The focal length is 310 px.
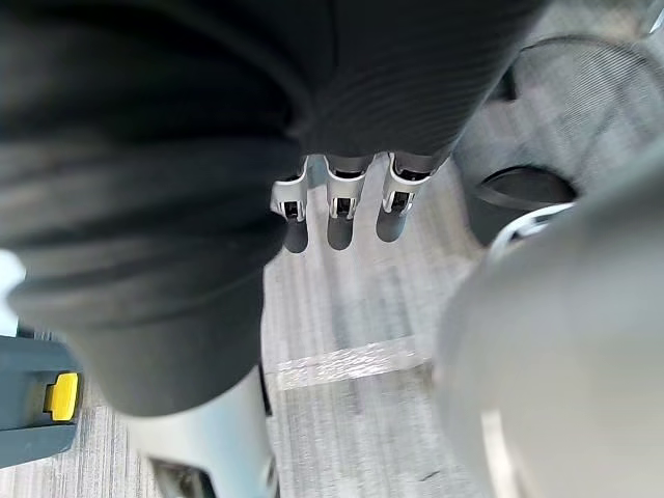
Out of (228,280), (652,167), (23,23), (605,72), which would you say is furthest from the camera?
(605,72)

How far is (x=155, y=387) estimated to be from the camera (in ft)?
0.189

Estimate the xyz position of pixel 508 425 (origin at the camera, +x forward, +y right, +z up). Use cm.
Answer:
(13.9, 8.3, -7.3)

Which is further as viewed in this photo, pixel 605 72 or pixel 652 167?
pixel 605 72

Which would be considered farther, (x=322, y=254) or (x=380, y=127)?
(x=322, y=254)

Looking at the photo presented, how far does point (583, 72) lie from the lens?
20.98 inches

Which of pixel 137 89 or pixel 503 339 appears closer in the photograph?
pixel 137 89

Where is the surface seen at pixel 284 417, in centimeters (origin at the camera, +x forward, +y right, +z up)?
(62.3, -7.3, -31.0)

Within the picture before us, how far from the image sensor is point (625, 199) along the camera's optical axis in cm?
10.1

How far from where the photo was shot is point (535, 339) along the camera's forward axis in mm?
123

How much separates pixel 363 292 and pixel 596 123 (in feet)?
1.580

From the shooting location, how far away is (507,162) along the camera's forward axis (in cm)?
55.6

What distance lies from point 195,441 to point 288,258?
64.2cm

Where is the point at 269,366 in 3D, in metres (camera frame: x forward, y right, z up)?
(0.664, -0.111, -0.223)

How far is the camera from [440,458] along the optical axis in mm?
498

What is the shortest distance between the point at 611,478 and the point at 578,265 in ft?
0.235

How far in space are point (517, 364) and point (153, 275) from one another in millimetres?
143

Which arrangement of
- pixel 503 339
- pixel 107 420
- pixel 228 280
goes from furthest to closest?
pixel 107 420 → pixel 503 339 → pixel 228 280

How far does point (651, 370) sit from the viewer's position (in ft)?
0.287

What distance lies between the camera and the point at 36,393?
2.486ft

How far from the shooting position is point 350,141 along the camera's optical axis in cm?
7.7

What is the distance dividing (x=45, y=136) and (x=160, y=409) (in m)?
0.049

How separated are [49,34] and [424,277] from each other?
582 millimetres
